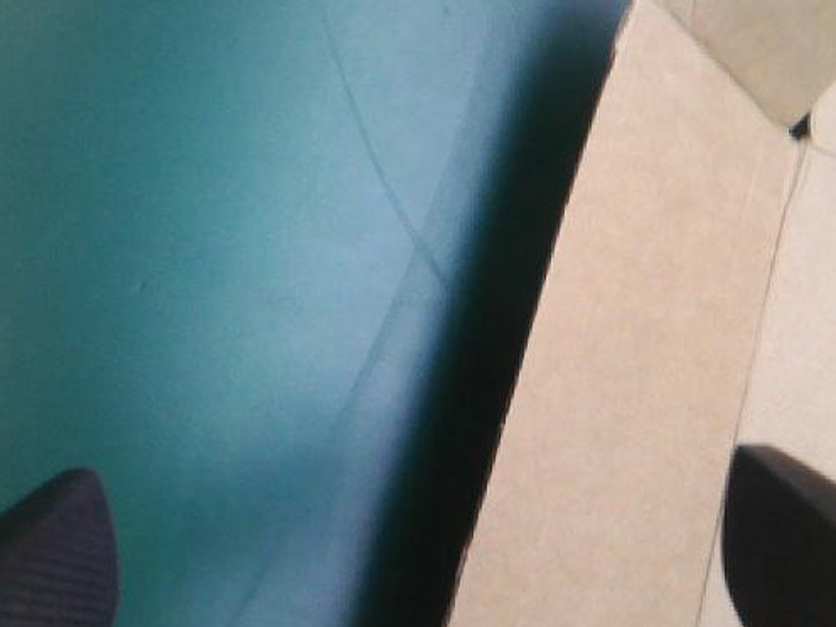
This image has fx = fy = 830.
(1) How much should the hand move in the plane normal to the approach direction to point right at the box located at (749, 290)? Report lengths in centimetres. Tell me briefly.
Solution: You'd move 10.8cm right and 2.0cm down.
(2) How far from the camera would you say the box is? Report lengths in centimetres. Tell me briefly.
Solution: The box sits about 26.7cm away.
